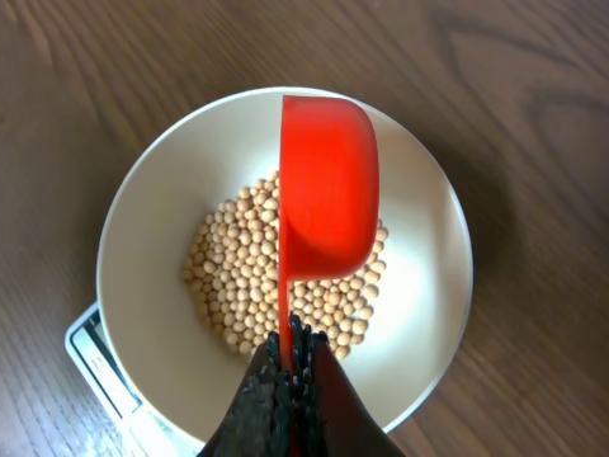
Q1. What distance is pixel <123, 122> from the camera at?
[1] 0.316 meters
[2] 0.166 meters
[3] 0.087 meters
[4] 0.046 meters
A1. [1] 0.316 meters

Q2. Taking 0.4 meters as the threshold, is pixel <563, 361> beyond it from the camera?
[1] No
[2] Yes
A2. [1] No

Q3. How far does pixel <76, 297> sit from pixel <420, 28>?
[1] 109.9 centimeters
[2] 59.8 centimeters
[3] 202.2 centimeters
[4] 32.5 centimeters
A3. [4] 32.5 centimeters

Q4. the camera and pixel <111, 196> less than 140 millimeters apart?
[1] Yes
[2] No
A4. [2] No

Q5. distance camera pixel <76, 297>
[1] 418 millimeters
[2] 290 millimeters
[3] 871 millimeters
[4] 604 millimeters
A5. [2] 290 millimeters

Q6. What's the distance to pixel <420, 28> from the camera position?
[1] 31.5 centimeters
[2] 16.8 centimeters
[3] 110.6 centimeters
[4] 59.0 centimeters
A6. [1] 31.5 centimeters

